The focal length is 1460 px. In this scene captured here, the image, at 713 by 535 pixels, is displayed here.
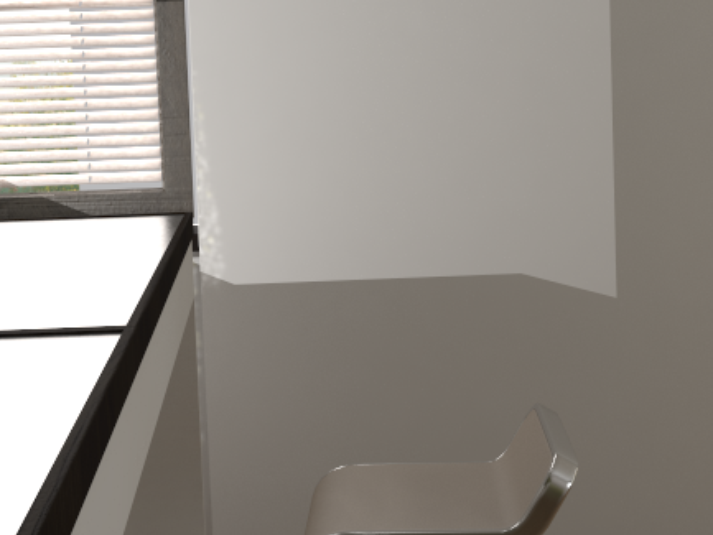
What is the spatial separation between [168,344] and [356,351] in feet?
4.84

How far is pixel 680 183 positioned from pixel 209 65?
1283 millimetres

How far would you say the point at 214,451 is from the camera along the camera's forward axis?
12.9ft

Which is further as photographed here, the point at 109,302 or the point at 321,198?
the point at 321,198

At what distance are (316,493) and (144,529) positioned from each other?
3.09ft

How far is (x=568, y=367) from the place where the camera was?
396 cm

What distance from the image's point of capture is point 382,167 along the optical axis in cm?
385

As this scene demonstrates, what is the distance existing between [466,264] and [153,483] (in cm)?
106

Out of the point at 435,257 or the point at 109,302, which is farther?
the point at 435,257

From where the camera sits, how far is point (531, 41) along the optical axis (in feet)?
12.6

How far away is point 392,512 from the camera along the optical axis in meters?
2.35

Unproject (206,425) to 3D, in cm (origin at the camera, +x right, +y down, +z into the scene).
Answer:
(-42, 44, 404)

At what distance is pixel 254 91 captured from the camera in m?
3.80

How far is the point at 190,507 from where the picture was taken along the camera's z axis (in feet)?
11.1

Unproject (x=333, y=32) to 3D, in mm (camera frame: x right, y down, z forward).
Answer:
(-61, -612, 3796)

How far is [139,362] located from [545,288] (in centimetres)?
220

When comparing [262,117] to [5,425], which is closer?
[5,425]

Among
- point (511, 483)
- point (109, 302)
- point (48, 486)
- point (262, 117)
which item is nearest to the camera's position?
point (48, 486)

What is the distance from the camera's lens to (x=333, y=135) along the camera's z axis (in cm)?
383

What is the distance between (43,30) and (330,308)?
112 cm

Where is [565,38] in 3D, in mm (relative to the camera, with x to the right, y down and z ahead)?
(545, -598, 3838)

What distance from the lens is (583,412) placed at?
3.98m

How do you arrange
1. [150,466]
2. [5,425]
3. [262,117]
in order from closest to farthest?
[5,425] < [150,466] < [262,117]
